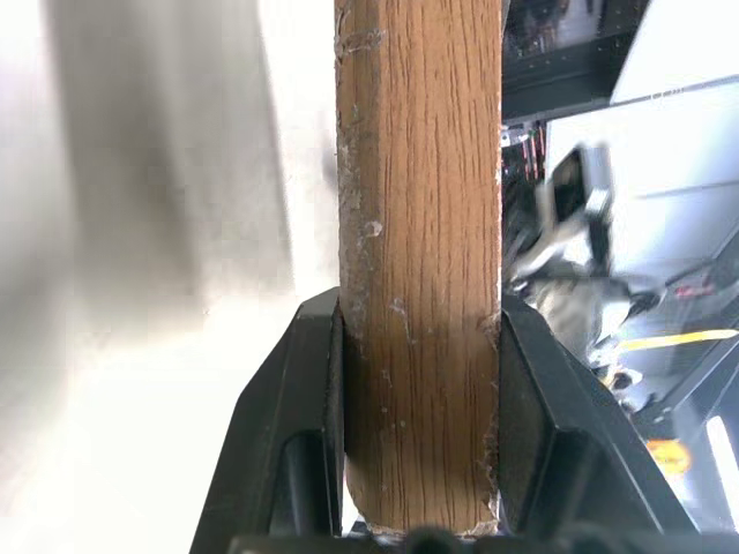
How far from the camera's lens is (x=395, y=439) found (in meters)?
0.076

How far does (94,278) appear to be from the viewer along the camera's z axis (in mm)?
125

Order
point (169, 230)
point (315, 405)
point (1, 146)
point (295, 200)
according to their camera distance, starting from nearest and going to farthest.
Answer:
point (315, 405), point (1, 146), point (169, 230), point (295, 200)

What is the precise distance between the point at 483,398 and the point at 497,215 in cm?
3.0

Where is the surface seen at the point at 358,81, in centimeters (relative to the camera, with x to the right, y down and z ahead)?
(-0.2, -3.3, 7.5)

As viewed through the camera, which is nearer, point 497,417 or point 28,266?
point 497,417

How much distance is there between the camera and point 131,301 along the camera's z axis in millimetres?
136

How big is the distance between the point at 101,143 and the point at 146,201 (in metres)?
0.021

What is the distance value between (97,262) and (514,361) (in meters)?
0.115

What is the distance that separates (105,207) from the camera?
131mm

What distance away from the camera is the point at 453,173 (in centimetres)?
7.4

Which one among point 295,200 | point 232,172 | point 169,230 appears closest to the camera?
point 169,230

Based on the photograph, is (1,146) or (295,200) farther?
(295,200)

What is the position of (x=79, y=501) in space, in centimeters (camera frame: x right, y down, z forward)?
(-7.3, 5.6, 11.4)

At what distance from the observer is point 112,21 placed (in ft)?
0.454

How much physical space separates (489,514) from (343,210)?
0.058m

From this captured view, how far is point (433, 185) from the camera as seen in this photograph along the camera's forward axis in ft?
0.241

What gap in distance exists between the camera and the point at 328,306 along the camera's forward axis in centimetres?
8.3

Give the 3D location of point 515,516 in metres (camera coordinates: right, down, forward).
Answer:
(0.022, 0.035, 0.067)

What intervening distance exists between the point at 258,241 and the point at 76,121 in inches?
3.54

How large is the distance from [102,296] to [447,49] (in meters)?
0.111

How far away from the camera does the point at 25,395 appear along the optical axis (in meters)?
0.106
